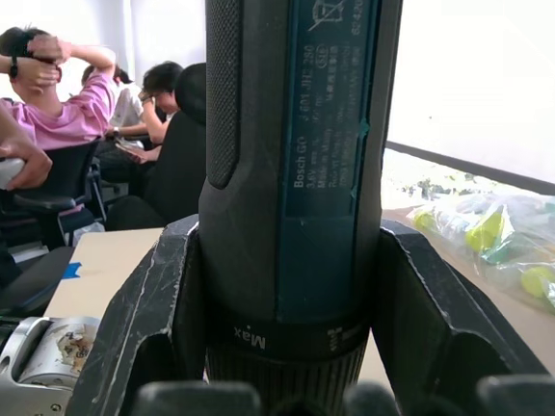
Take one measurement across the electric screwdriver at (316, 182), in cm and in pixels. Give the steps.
Actual size ≈ 3.1 cm
Edges: (207, 180), (379, 184)
Size in the image = √((379 - 207)² + (184 - 180)²) = 172 px
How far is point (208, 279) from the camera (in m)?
0.075
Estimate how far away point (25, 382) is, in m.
0.218
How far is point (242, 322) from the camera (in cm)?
7.2
